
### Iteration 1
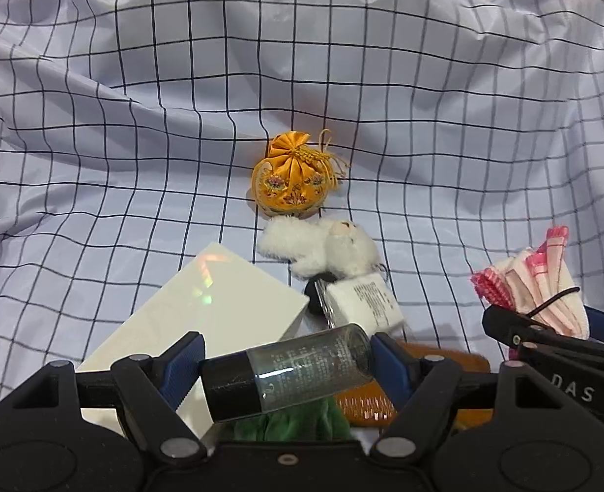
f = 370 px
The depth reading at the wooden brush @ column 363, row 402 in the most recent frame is 0.249m.

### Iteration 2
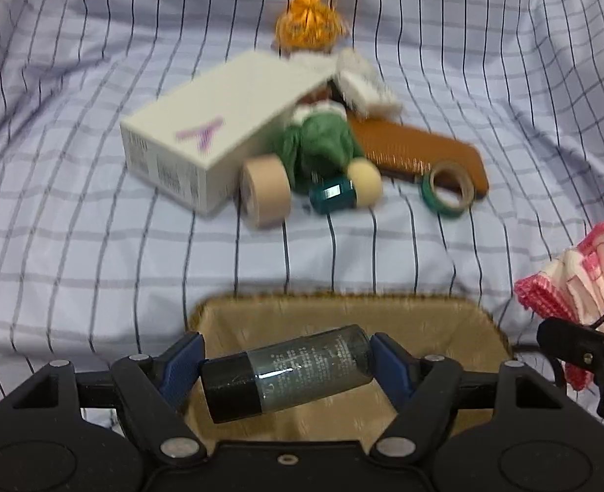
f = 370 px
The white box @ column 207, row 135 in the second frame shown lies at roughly 0.247m from the camera.
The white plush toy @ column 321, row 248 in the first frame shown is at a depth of 0.334m.
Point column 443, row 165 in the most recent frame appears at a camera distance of 0.301m.
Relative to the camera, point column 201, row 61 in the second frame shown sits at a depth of 0.401m.
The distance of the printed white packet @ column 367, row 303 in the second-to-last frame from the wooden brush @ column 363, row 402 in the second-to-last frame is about 0.076m.
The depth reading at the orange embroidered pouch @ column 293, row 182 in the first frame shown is 0.354m.
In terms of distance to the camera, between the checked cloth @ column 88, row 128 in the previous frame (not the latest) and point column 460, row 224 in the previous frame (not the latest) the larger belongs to point column 460, row 224 in the previous frame (not the latest).
